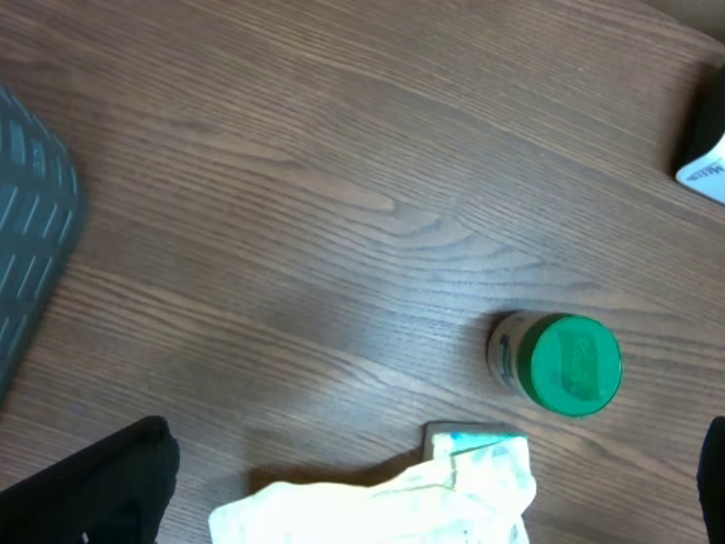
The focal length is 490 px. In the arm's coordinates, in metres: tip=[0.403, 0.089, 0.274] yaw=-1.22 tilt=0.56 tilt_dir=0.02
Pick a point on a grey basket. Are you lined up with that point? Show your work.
Grey basket: at (6, 188)
Spot straight below the gripper: (337, 343)
Gap right in the image: about -0.158 m
Gap up in the image: about 0.079 m
Image right, in the arm's axes = (cos(yaw), sin(yaw)) = (cos(-1.22), sin(-1.22)) = (0.344, -0.939)
Image up, in the arm's axes = (-sin(yaw), cos(yaw)) = (0.939, 0.344)
Move = gap right * image right + gap up * image up = -0.158 * (0.344, -0.939) + 0.079 * (0.939, 0.344) = (0.020, 0.176) m
Goal = tip + move = (0.403, 0.089) + (0.020, 0.176) = (0.423, 0.265) m
Length of the move = sqrt(0.020^2 + 0.176^2) = 0.177 m
Lined up (within 0.02 m)? 0.177 >= 0.02, so no
